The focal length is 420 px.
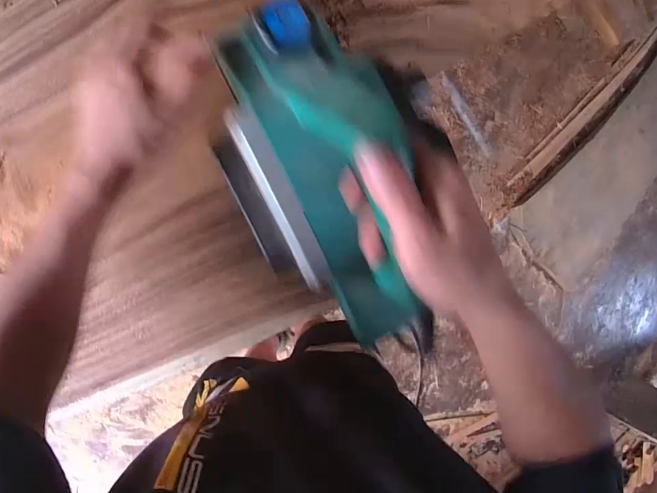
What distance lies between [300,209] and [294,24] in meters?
0.13

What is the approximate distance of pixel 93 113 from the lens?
0.874ft

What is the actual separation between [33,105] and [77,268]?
192mm

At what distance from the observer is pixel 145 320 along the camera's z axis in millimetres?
374

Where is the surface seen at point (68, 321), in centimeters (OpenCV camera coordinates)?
(-19.9, 6.5, 27.7)

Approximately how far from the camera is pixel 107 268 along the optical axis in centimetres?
35.7

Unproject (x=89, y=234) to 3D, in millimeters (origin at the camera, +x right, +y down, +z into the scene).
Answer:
(-178, -5, 275)

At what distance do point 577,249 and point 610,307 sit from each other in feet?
1.59

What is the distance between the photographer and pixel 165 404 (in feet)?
4.39

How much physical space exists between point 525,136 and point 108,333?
63.89 inches

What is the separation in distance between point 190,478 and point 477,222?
0.30 metres

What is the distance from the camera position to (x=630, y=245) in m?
1.77

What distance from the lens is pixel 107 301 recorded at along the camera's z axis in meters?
0.36

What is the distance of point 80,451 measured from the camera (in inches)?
50.19

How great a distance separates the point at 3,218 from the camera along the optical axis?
0.33 metres

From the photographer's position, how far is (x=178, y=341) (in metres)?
0.38

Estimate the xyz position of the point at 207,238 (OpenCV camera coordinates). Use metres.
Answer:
(-0.113, -0.007, 0.380)
